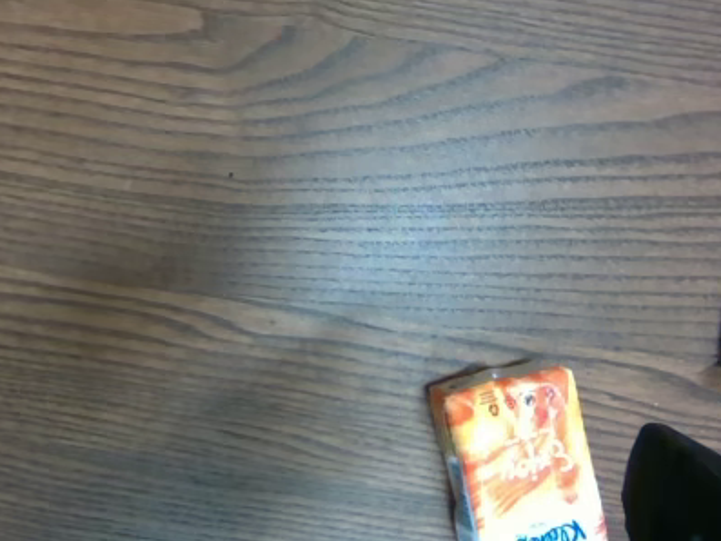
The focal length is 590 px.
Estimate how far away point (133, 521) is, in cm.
24.9
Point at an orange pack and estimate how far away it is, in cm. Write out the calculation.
Pixel: (509, 423)
Endpoints: (452, 484), (589, 456)
Span in the image = sqrt((589 - 452)^2 + (484 - 456)^2) = 140 px
Actual span ≈ 5.2 cm
Depth = focal length * actual span / span in the image = 590 * 5.2 / 140 = 21.9 cm
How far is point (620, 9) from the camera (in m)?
0.257
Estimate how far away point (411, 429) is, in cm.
25.1
